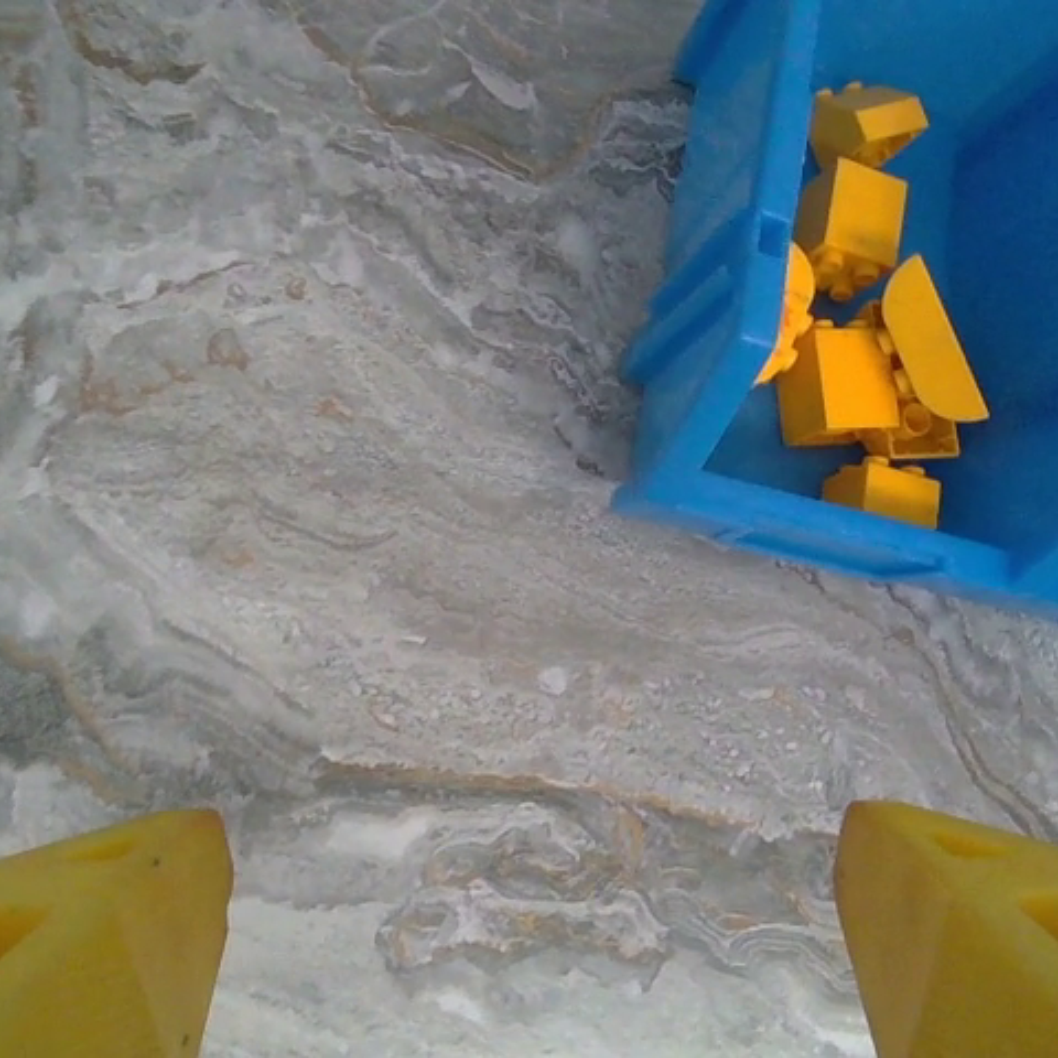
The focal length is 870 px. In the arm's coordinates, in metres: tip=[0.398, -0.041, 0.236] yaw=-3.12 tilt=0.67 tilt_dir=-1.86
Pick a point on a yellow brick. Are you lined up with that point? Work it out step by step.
Yellow brick: at (838, 386)
Spot straight below the gripper: (387, 742)
Error right in the image ≈ 0.162 m
Error up in the image ≈ 0.129 m
Image right, in the arm's axes = (cos(yaw), sin(yaw)) = (cos(-3.12), sin(-3.12)) = (-1.000, -0.022)
Image up, in the arm's axes = (-sin(yaw), cos(yaw)) = (0.022, -1.000)
Move = error right × image right + error up × image up = 0.162 × (-1.000, -0.022) + 0.129 × (0.022, -1.000) = (-0.159, -0.133) m
New position = tip + move = (0.398, -0.041) + (-0.159, -0.133) = (0.239, -0.174) m
Distance to move = √((-0.159)² + (-0.133)²) = 0.207 m
Lined up (within 0.02 m)? 0.207 ≥ 0.02, so no
